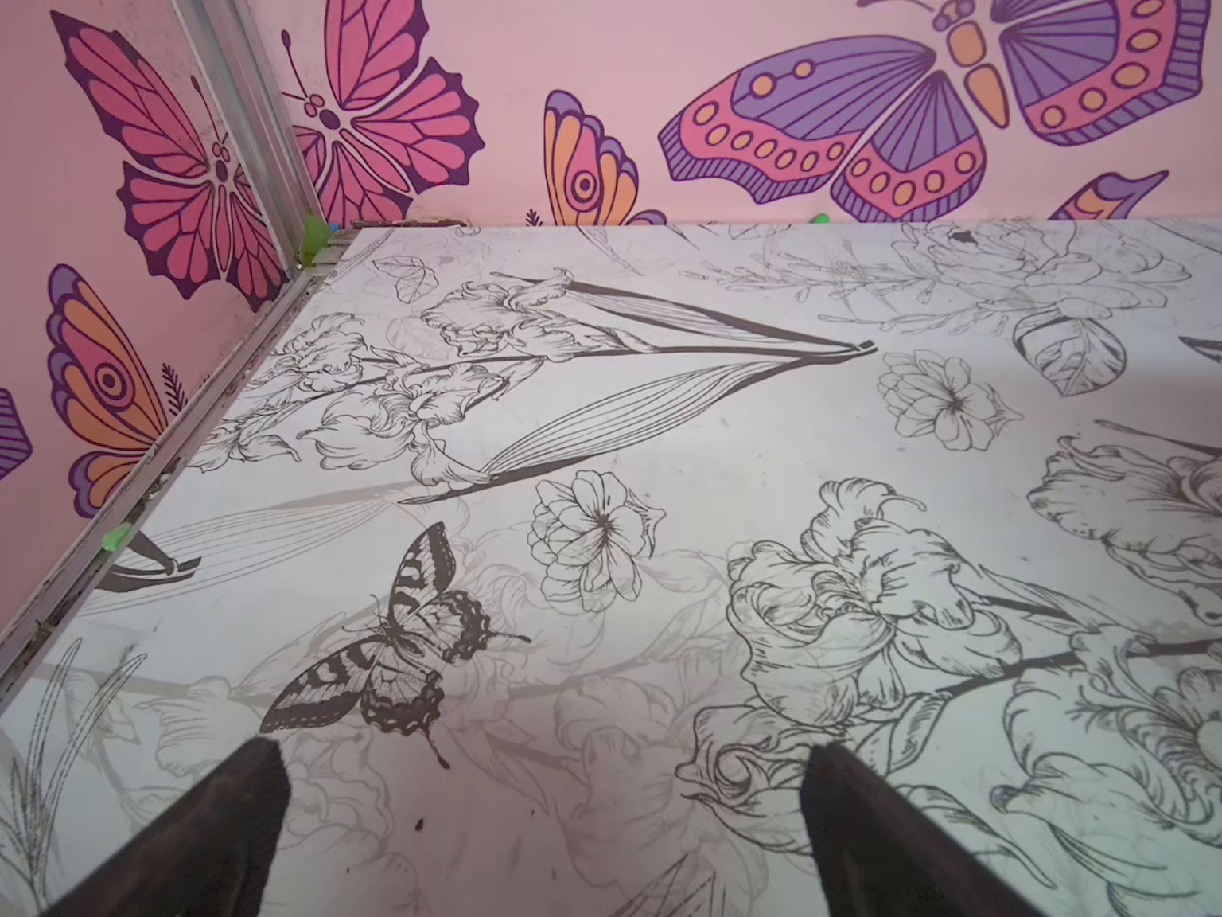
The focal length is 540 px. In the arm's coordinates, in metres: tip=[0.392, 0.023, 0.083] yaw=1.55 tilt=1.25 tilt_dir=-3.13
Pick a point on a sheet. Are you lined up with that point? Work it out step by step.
Sheet: at (622, 512)
Where the gripper would land if lowered straight down: (565, 864)
Offset right in the image ≈ 0.027 m
Offset up in the image ≈ 0.113 m
Image right, in the arm's axes = (cos(yaw), sin(yaw)) = (cos(1.55), sin(1.55)) = (0.021, 1.000)
Image up, in the arm's axes = (-sin(yaw), cos(yaw)) = (-1.000, 0.021)
Move = offset right · image right + offset up · image up = 0.027 · (0.021, 1.000) + 0.113 · (-1.000, 0.021) = (-0.112, 0.029) m
Goal = tip + move = (0.392, 0.023) + (-0.112, 0.029) = (0.280, 0.052) m
Distance to move = √((-0.112)² + 0.029²) = 0.116 m
Lined up (within 0.02 m)? 0.116 ≥ 0.02, so no
